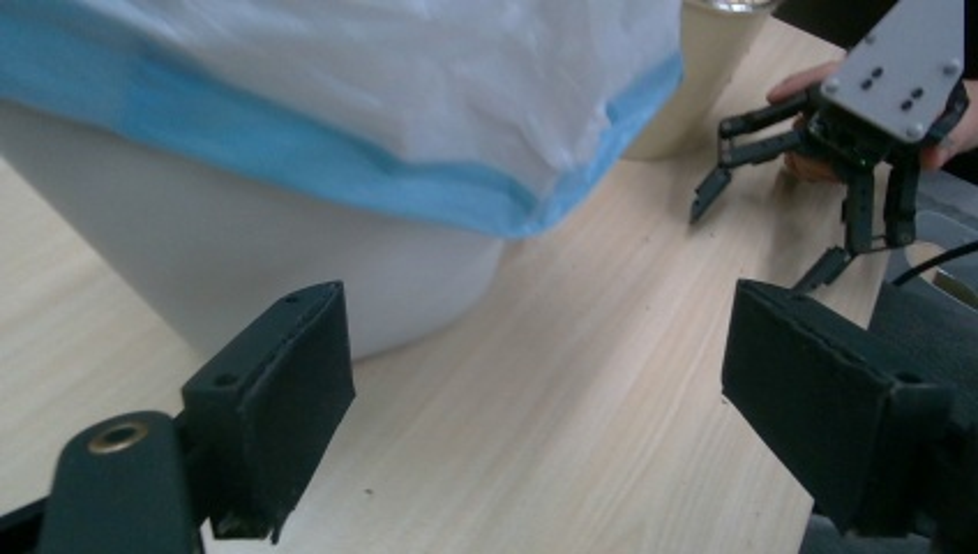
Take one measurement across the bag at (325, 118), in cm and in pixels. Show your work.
Real span ≈ 18.0 cm
Edges: (72, 118), (649, 118)
Apparent span = 649 - 72 = 577 px
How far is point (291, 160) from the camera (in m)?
0.129
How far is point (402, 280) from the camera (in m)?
0.220
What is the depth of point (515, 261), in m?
0.324
